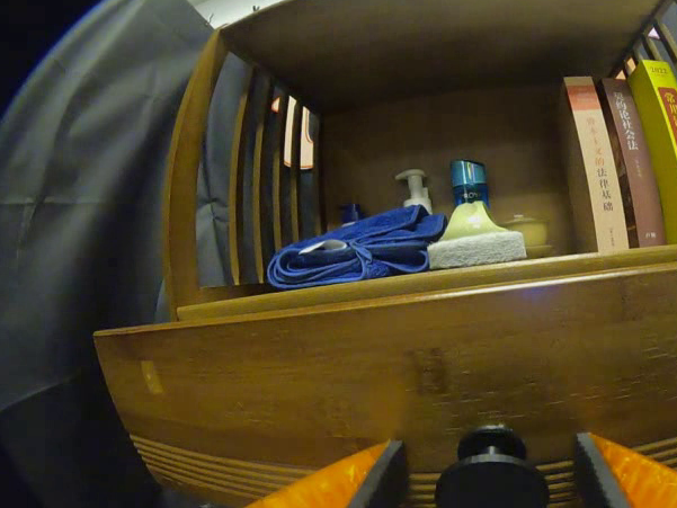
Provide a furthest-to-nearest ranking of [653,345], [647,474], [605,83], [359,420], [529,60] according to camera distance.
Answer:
[529,60] > [605,83] > [359,420] > [653,345] > [647,474]

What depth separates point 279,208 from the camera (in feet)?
1.838

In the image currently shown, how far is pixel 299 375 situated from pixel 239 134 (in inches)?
16.67

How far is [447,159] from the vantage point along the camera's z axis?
63.5 cm

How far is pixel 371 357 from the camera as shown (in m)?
0.147

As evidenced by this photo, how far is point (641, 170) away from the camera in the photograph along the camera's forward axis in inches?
13.47

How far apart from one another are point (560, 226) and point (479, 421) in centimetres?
54.9

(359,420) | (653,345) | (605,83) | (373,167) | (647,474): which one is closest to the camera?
(647,474)

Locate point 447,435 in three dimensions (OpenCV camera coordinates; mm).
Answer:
(41, 88, 134)

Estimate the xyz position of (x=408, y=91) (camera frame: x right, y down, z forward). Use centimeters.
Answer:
(10.4, -36.7, 65.9)

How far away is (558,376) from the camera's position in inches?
4.65

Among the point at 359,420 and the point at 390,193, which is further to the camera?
the point at 390,193

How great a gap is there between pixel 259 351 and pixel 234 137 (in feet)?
1.335

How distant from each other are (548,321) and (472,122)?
0.609 meters

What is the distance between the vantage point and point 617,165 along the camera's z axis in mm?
372

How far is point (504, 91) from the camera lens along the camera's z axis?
599 millimetres

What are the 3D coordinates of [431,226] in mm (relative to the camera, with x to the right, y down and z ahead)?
(109, -37, 427)

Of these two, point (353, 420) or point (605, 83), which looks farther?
point (605, 83)

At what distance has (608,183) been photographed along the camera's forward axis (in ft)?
1.183

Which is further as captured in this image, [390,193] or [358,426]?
[390,193]

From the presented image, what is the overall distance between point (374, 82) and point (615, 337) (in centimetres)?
65.4

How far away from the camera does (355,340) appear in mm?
150

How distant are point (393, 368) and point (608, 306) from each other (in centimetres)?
9.3
